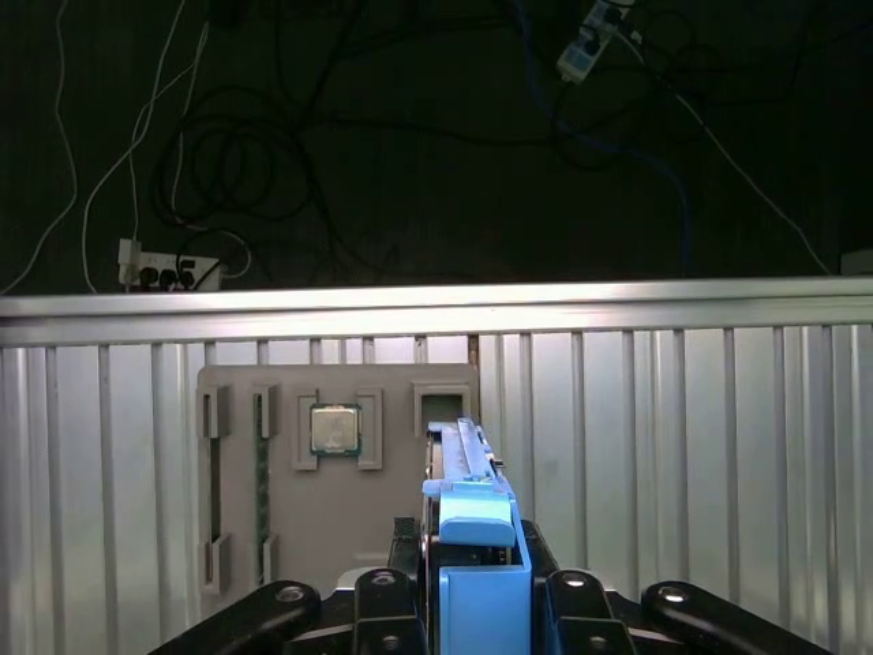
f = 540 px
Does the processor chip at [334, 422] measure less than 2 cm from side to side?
no
